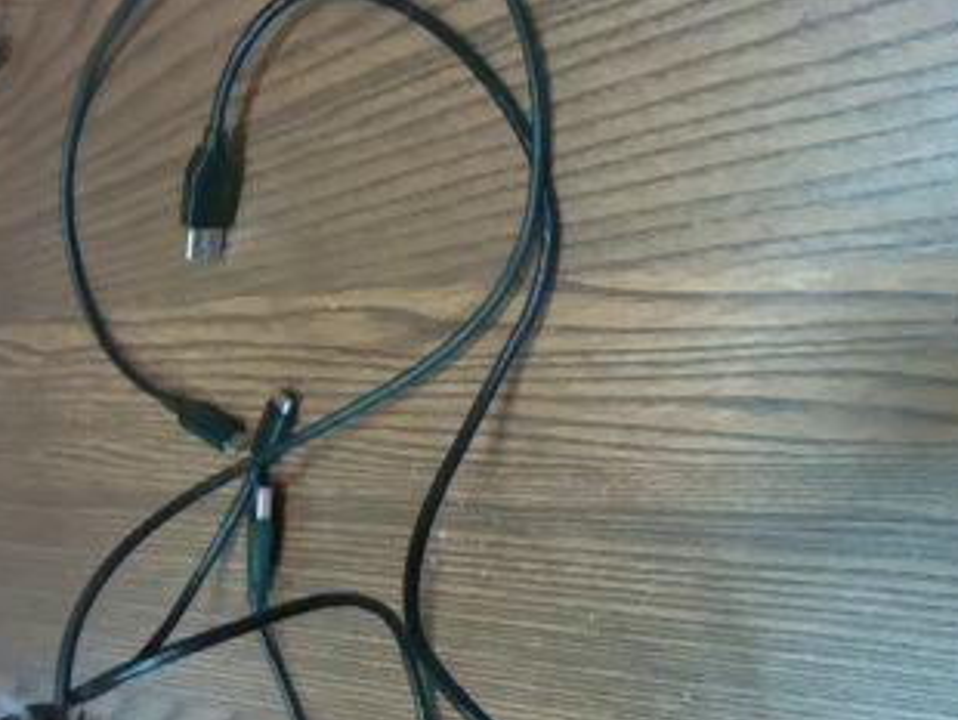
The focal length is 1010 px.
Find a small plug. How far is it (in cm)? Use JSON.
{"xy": [211, 196], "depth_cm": 35.1}
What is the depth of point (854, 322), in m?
0.276
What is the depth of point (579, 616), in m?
0.328
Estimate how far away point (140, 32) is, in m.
0.367
